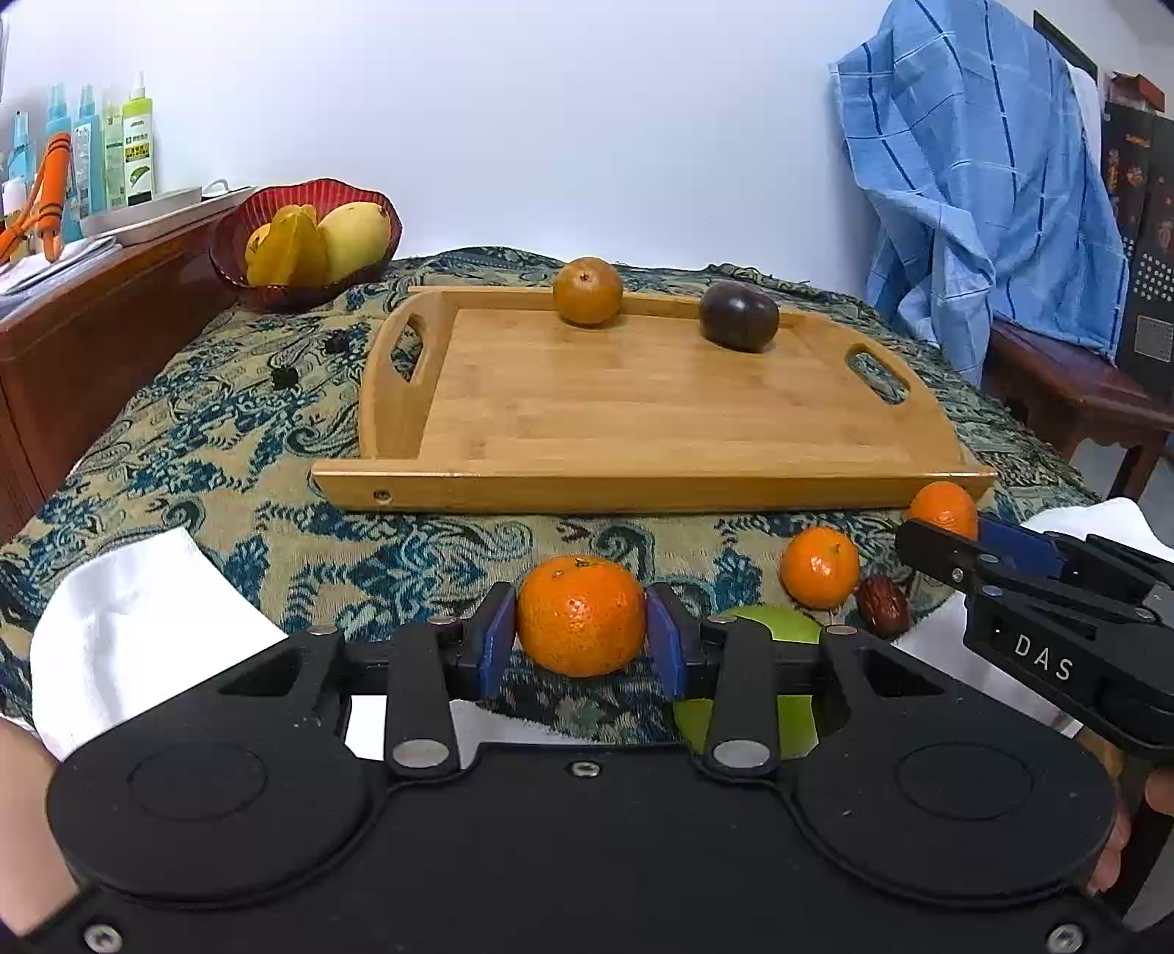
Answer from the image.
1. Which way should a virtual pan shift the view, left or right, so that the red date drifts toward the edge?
left
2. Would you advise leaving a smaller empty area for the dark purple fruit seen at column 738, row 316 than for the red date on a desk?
no
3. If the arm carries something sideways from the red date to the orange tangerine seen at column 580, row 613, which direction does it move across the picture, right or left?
left
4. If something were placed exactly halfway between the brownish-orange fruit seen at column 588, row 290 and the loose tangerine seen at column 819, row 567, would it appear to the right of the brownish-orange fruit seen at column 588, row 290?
yes
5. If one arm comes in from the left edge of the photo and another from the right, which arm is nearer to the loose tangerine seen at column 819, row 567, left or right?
right
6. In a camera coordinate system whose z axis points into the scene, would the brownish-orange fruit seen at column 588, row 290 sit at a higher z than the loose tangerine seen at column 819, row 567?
yes
